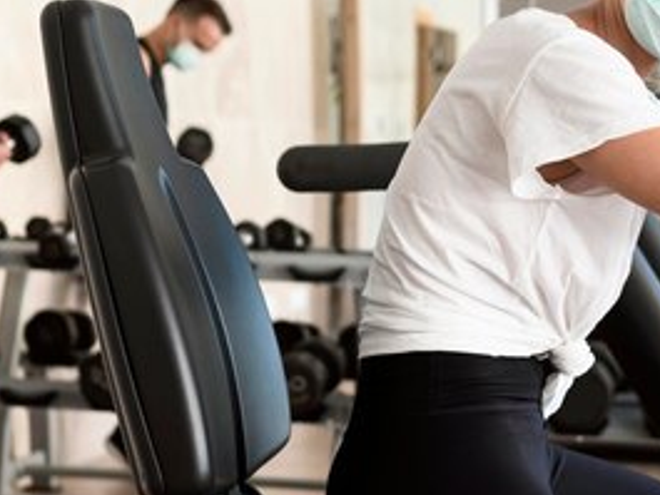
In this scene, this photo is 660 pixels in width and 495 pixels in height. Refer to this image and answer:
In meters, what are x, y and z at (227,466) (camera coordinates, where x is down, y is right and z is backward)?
(0.19, -0.09, -1.61)

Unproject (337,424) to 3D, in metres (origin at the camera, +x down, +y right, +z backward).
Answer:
(0.45, 0.02, -4.64)

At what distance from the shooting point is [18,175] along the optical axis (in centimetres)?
516

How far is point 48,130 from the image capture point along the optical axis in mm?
5398

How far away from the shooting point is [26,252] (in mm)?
4691

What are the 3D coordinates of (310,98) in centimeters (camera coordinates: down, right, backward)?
(-43, -6, -524)

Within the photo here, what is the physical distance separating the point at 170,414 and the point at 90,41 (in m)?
0.34

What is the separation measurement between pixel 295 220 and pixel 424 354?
374 cm

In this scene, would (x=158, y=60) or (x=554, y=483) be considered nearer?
(x=554, y=483)

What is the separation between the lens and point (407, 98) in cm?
525

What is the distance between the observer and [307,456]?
5702 millimetres

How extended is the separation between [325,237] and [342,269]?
1.72 ft

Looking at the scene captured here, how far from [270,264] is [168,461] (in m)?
3.19

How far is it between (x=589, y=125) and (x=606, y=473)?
391 mm

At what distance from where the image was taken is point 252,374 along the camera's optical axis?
1.65 m

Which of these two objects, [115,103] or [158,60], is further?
[158,60]

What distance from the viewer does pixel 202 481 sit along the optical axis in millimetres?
1583

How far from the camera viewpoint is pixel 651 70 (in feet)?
5.43

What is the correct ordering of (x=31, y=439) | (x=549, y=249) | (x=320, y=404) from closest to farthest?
(x=549, y=249)
(x=320, y=404)
(x=31, y=439)

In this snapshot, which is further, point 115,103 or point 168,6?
point 168,6

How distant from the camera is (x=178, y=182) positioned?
1664 millimetres

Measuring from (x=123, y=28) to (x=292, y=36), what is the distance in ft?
11.8

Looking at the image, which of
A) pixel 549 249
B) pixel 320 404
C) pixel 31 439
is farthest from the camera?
pixel 31 439
